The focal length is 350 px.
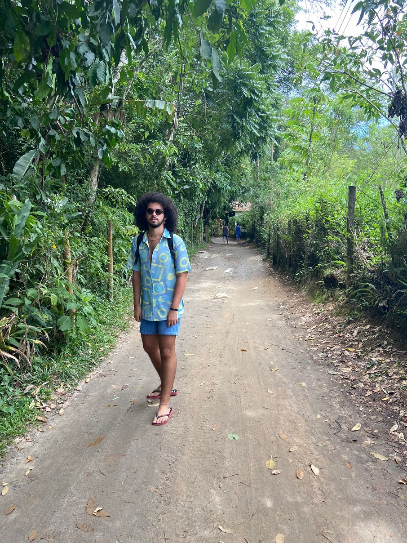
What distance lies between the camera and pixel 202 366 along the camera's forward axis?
15.3 ft

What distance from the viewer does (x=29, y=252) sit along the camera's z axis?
3.74 metres

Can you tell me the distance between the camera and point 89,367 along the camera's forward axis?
447 cm

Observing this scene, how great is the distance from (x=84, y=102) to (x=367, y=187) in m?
4.95

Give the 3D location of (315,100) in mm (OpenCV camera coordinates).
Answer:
(1884, -2885, 5871)

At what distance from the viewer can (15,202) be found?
12.1ft

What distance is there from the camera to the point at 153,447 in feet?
9.57

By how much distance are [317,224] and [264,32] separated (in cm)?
570

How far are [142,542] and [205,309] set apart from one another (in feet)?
19.6

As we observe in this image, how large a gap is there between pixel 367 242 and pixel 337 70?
2.70 metres

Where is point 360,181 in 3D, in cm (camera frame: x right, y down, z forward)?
(314, -180, 696)

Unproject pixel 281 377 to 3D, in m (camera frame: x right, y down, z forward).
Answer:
(0.97, 1.32, 4.34)

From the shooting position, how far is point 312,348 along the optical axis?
5266mm

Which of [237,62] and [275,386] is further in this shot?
[237,62]

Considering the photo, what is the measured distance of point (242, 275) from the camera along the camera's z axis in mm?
12758

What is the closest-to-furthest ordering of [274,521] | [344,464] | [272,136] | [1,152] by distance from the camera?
[274,521]
[344,464]
[1,152]
[272,136]

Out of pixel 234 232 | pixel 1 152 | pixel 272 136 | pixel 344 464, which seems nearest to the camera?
pixel 344 464

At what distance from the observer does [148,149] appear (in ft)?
31.5

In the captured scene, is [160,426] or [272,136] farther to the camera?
[272,136]

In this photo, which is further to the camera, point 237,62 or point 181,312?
point 237,62

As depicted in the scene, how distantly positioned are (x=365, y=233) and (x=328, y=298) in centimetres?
155

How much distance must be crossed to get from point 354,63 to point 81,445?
595cm

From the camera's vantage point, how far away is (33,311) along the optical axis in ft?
13.1
